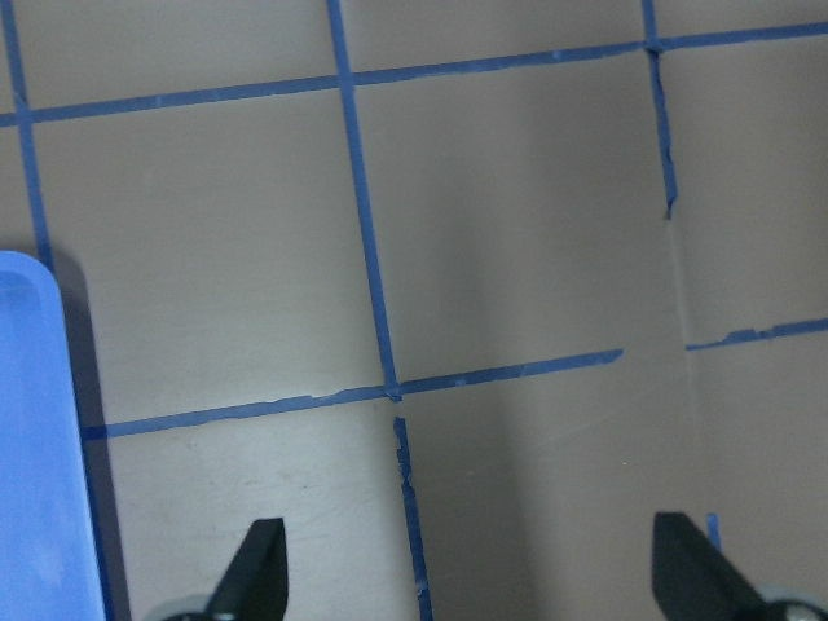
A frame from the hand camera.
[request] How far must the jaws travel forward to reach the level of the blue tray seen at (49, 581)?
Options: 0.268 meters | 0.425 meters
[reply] 0.268 meters
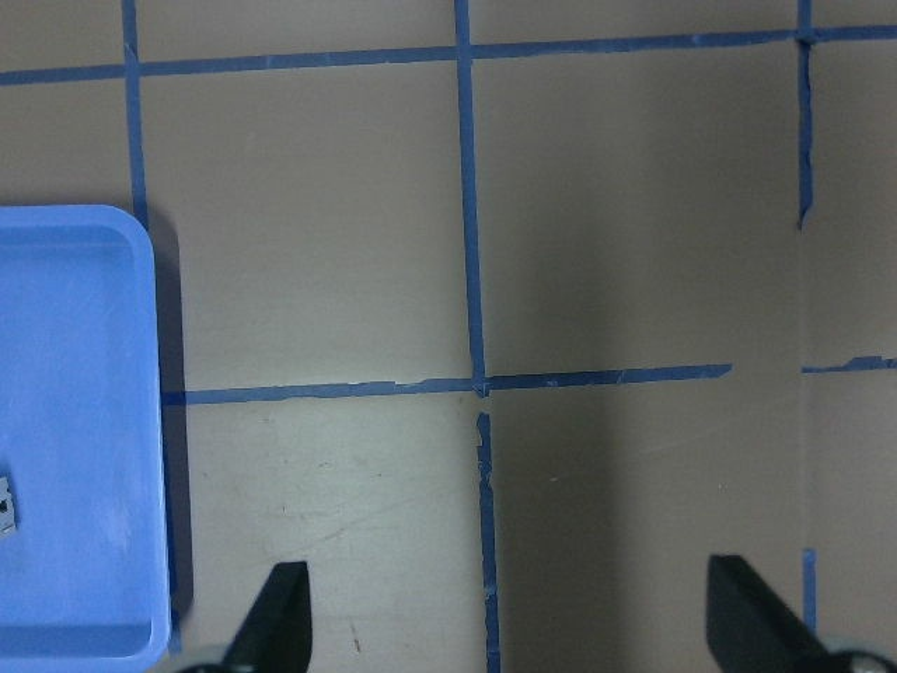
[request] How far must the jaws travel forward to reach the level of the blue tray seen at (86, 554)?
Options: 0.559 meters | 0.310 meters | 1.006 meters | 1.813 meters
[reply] 0.310 meters
